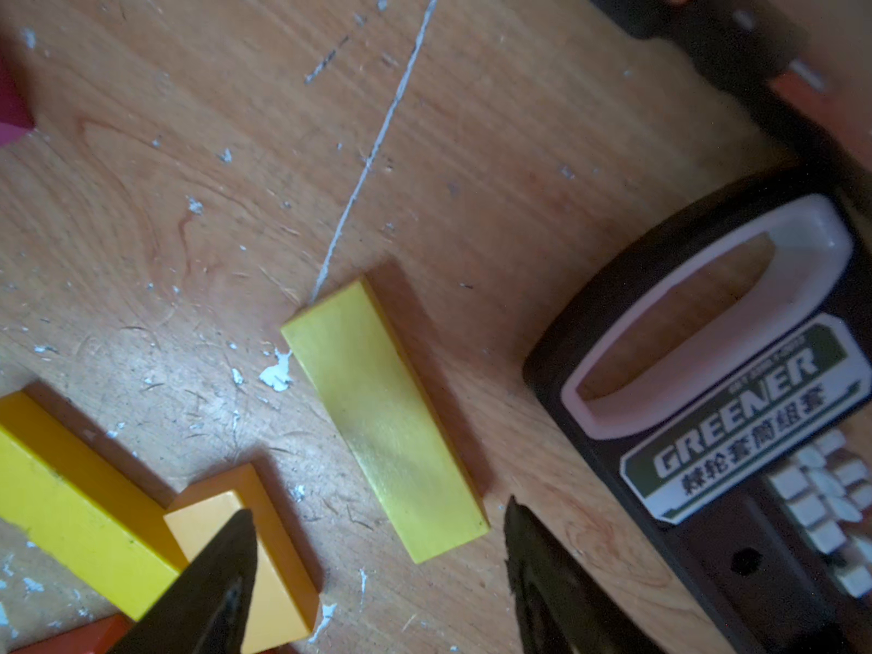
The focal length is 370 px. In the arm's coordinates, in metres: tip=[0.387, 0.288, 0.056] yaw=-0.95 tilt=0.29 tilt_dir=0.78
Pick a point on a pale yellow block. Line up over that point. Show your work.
Pale yellow block: pixel (380, 418)
Going straight down, the gripper lands at: (387, 475)
Offset right in the image: about -0.003 m
Offset up in the image: about 0.018 m
Image right, in the arm's axes = (cos(yaw), sin(yaw)) = (cos(-0.95), sin(-0.95)) = (0.582, -0.813)
Image up, in the arm's axes = (-sin(yaw), cos(yaw)) = (0.813, 0.582)
Move = offset right * image right + offset up * image up = -0.003 * (0.582, -0.813) + 0.018 * (0.813, 0.582) = (0.013, 0.013) m
Target = tip + move = (0.387, 0.288) + (0.013, 0.013) = (0.400, 0.301) m
Distance to move = sqrt(0.013^2 + 0.013^2) = 0.018 m
Lined up already (within 0.02 m)? 0.018 < 0.02, so yes
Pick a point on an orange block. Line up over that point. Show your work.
Orange block: pixel (279, 570)
Going straight down, the gripper lands at: (387, 475)
Offset right in the image: about -0.037 m
Offset up in the image: about -0.036 m
Image right, in the arm's axes = (cos(yaw), sin(yaw)) = (cos(-0.95), sin(-0.95)) = (0.582, -0.813)
Image up, in the arm's axes = (-sin(yaw), cos(yaw)) = (0.813, 0.582)
Move = offset right * image right + offset up * image up = -0.037 * (0.582, -0.813) + (-0.036) * (0.813, 0.582) = (-0.051, 0.009) m
Target = tip + move = (0.387, 0.288) + (-0.051, 0.009) = (0.336, 0.297) m
Distance to move = sqrt((-0.051)^2 + 0.009^2) = 0.052 m
Lined up already (within 0.02 m)? 0.052 >= 0.02, so no
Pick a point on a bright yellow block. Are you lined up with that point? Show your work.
Bright yellow block: pixel (55, 497)
Going straight down, the gripper lands at: (387, 475)
Offset right in the image: about -0.115 m
Offset up in the image: about -0.013 m
Image right, in the arm's axes = (cos(yaw), sin(yaw)) = (cos(-0.95), sin(-0.95)) = (0.582, -0.813)
Image up, in the arm's axes = (-sin(yaw), cos(yaw)) = (0.813, 0.582)
Move = offset right * image right + offset up * image up = -0.115 * (0.582, -0.813) + (-0.013) * (0.813, 0.582) = (-0.077, 0.086) m
Target = tip + move = (0.387, 0.288) + (-0.077, 0.086) = (0.310, 0.374) m
Distance to move = sqrt((-0.077)^2 + 0.086^2) = 0.115 m
Lined up (within 0.02 m)? 0.115 >= 0.02, so no
